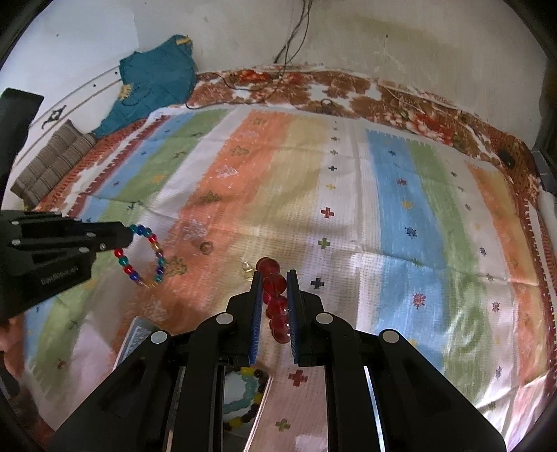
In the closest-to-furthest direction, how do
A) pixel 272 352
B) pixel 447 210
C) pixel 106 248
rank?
pixel 106 248 → pixel 272 352 → pixel 447 210

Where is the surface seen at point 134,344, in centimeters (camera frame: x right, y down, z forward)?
(-14.4, 11.9, 15.6)

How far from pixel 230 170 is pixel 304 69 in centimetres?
63.6

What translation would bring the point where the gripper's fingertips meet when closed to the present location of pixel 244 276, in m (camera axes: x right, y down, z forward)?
(-0.044, 0.027, 0.136)

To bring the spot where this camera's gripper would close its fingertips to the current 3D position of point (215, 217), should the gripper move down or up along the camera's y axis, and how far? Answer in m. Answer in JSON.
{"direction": "up", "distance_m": 0.053}

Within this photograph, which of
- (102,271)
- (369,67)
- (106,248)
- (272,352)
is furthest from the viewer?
(369,67)

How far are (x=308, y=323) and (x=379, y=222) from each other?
0.27 m

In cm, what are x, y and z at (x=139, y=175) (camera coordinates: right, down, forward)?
(-31.3, -11.8, 40.0)

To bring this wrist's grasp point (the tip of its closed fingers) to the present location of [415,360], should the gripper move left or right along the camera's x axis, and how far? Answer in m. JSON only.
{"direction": "right", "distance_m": 0.045}

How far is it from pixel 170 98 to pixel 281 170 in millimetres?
613

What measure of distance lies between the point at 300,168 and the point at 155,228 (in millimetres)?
281

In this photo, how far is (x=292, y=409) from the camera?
0.527 ft

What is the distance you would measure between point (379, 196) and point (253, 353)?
0.34 meters

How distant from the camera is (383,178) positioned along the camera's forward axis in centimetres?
37.2

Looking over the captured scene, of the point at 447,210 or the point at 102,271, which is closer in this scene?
the point at 102,271

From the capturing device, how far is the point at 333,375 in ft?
0.17

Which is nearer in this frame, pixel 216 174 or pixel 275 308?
pixel 275 308

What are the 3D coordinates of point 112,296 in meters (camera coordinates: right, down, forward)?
(-0.241, 0.100, 0.231)

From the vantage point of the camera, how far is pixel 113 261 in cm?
26.7

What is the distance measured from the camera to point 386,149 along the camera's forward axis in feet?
1.45

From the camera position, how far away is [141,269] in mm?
263

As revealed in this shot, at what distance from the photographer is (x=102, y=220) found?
1.046ft

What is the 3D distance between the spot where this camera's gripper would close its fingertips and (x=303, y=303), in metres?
0.04

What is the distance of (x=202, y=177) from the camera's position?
381 mm

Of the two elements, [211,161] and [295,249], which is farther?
[211,161]

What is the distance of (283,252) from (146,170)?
36.9 cm

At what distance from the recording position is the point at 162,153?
0.45 m
